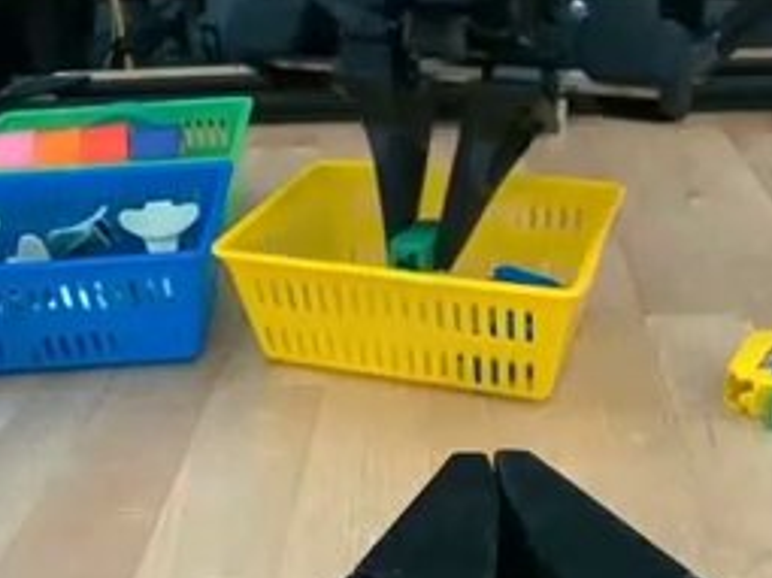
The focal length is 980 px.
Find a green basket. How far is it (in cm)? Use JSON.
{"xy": [213, 119], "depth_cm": 58.6}
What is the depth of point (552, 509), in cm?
8.8
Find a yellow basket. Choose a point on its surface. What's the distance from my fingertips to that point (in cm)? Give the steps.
Where the fingertips would meet: pixel (484, 496), depth ~ 11.0 cm
Yellow basket: pixel (467, 331), depth ~ 37.1 cm
Ahead = object depth - fingertip depth = 37.1 - 11.0 = 26.1 cm
Right of the fingertips ~ 1.8 cm
Down from the fingertips ~ -1.7 cm
Distance = sqrt(ahead**2 + right**2 + down**2) = sqrt(26.1**2 + 1.8**2 + (-1.7)**2) = 26.2 cm
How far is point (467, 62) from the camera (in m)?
0.383
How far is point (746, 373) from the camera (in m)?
0.370
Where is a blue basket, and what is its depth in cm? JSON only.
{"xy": [104, 310], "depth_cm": 40.9}
